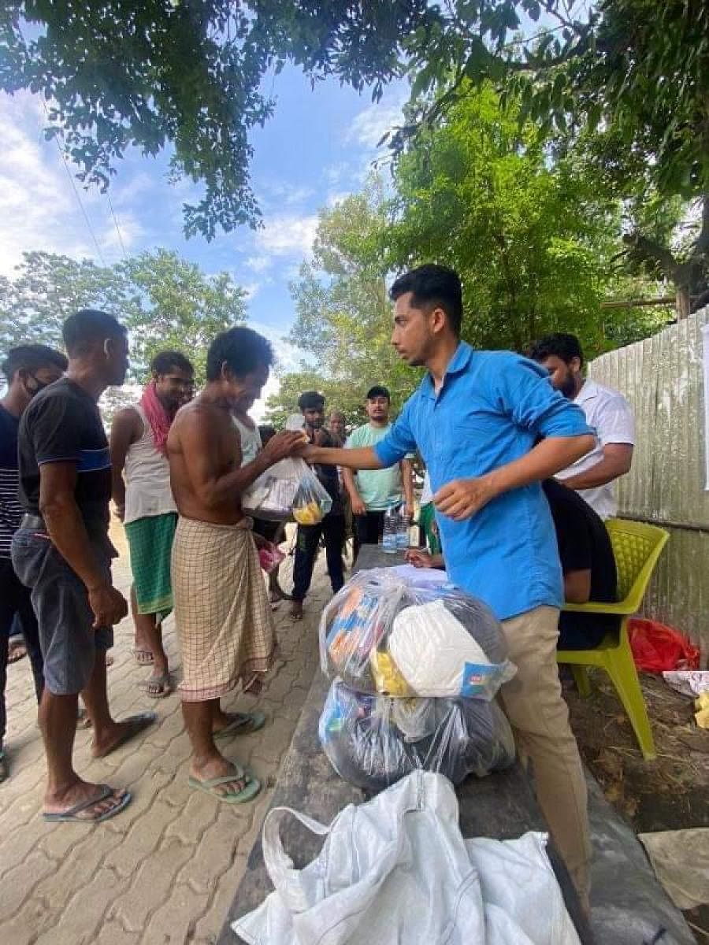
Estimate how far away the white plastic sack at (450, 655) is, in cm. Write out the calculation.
Endpoints: (398, 613), (491, 696)
Physical size ≈ 27.3 cm
Apparent size = √((491 − 398)² + (696 − 613)²) = 125 px
Focal length ≈ 450 px
Depth = focal length × physical size / apparent size = 450 × 27.3 / 125 = 98.3 cm
